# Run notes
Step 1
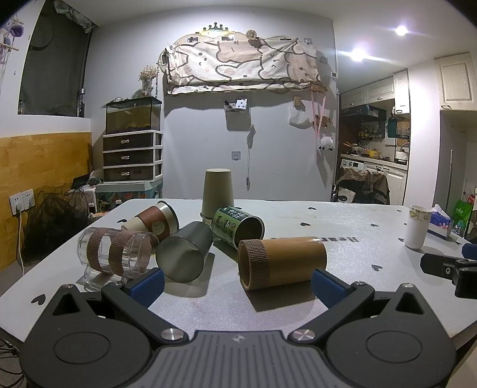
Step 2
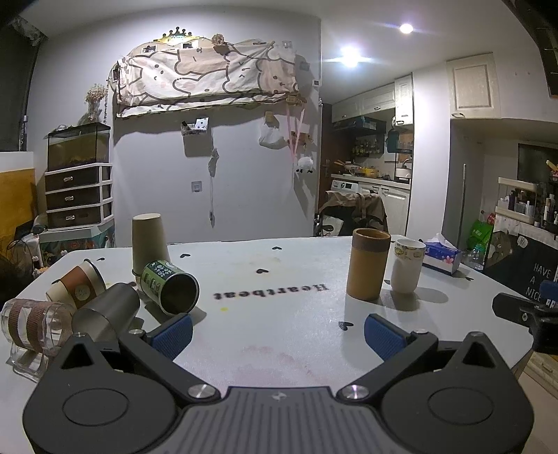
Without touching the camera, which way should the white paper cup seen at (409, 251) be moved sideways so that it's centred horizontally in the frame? Left.
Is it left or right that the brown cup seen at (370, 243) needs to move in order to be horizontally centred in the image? Left.
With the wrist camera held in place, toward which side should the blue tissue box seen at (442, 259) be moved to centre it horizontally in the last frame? Left.
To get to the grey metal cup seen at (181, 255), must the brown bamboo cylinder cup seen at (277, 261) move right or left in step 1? Left.
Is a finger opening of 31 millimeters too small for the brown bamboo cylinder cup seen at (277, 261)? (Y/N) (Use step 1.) Y.
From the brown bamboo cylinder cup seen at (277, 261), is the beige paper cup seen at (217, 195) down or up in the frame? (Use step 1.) Up.
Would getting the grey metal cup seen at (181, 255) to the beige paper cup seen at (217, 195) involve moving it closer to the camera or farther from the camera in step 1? Farther.
